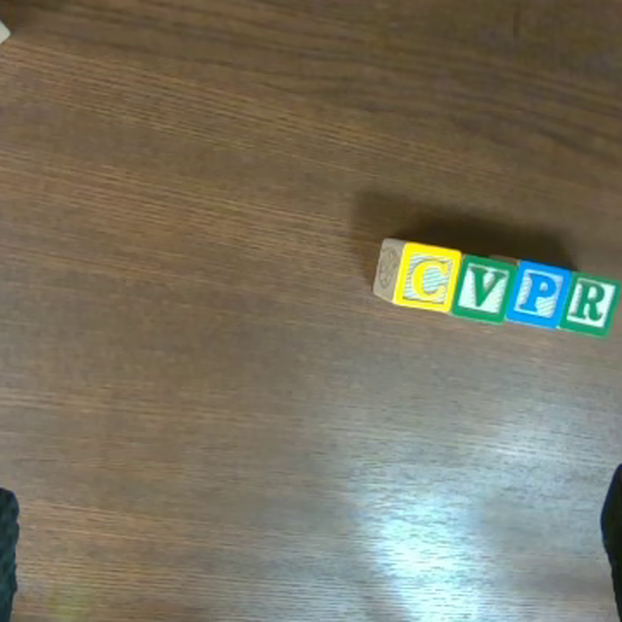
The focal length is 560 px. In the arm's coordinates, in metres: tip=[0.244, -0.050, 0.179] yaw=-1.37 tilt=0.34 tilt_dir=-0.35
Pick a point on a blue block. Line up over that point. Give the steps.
Blue block: at (539, 292)
Going straight down, the gripper lands at: (220, 316)
Error right in the picture ~ 0.155 m
Error up in the picture ~ 0.012 m
Picture right, in the arm's axes = (cos(yaw), sin(yaw)) = (cos(-1.37), sin(-1.37)) = (0.199, -0.980)
Picture up, in the arm's axes = (-sin(yaw), cos(yaw)) = (0.980, 0.199)
Move = error right * picture right + error up * picture up = 0.155 * (0.199, -0.980) + 0.012 * (0.980, 0.199) = (0.043, -0.150) m
Goal = tip + move = (0.244, -0.050) + (0.043, -0.150) = (0.287, -0.200) m
Distance to move = sqrt(0.043**2 + (-0.150)**2) = 0.156 m
Lined up already (within 0.02 m)? 0.156 >= 0.02, so no
